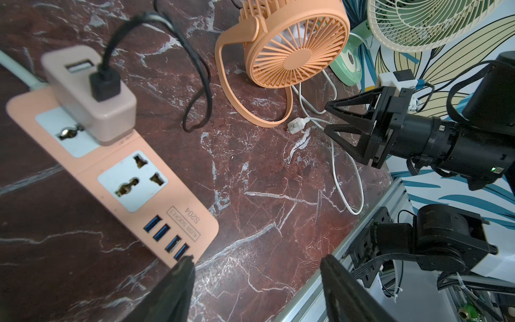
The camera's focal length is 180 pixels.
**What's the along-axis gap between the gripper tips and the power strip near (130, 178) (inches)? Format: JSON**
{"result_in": 2.2}

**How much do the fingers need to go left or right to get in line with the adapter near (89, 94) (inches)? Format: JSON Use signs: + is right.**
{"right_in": -3.6}

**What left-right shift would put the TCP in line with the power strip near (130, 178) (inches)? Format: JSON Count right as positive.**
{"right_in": -3.8}

